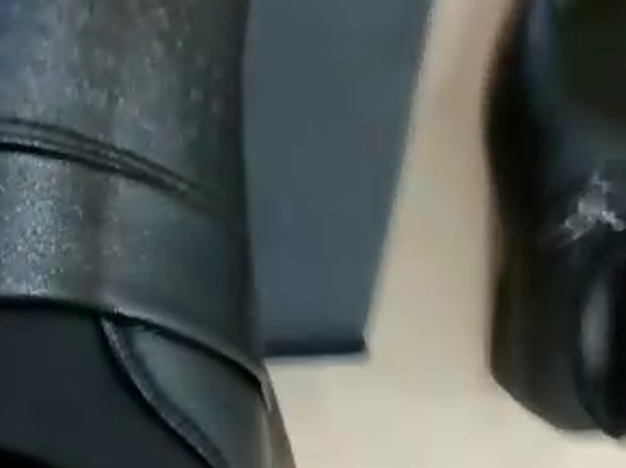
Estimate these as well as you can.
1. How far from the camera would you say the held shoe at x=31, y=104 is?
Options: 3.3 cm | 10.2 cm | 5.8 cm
10.2 cm
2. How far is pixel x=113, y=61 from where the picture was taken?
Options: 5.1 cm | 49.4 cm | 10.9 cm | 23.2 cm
10.9 cm
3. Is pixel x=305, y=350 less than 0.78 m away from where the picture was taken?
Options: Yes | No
Yes
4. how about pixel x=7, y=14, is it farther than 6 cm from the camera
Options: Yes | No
Yes
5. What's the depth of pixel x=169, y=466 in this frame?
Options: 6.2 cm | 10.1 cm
10.1 cm
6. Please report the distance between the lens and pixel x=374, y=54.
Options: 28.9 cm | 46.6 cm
28.9 cm
